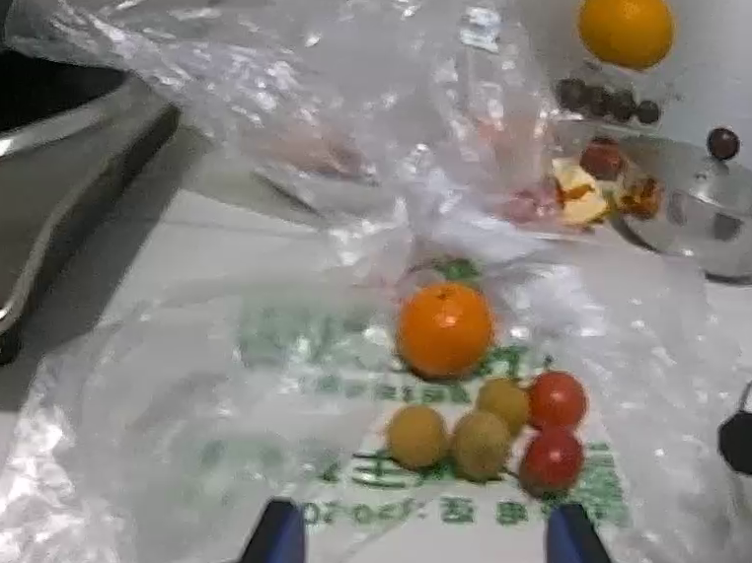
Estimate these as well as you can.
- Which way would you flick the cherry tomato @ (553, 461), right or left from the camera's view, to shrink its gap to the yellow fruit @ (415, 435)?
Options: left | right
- left
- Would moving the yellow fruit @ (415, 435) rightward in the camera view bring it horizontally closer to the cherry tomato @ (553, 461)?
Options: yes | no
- yes
